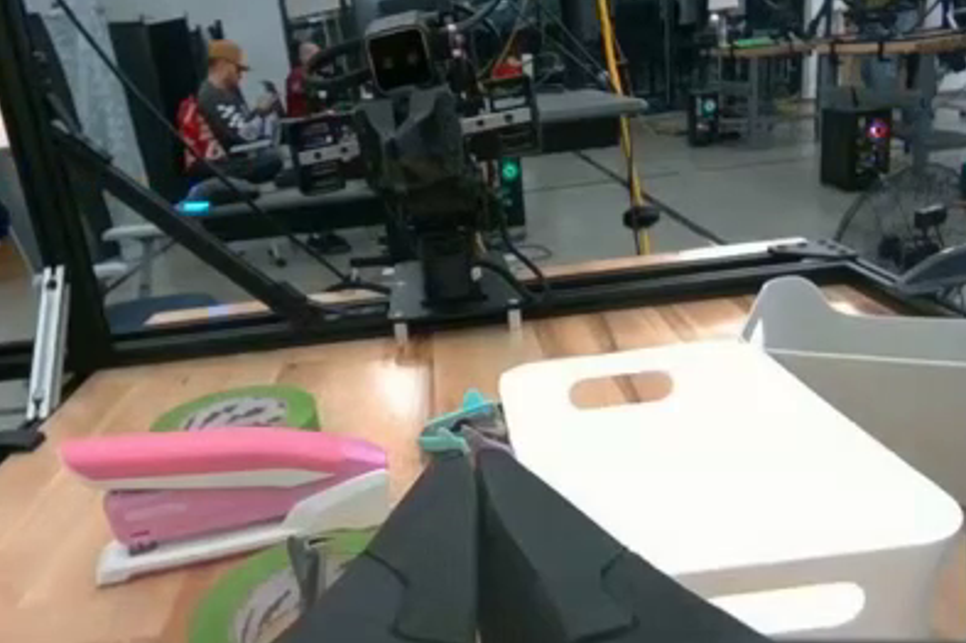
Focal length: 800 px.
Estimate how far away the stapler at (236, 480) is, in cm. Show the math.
Actual span ~ 15.0 cm
Opposite edges: (104, 510), (379, 448)
Span in the image = sqrt((379 - 104)**2 + (510 - 448)**2) = 282 px
Distance from the camera = focal length * actual span / span in the image = 800 * 15.0 / 282 = 42.6 cm
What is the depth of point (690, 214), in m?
4.244
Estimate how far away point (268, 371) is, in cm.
71.6
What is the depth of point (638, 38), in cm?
525.9
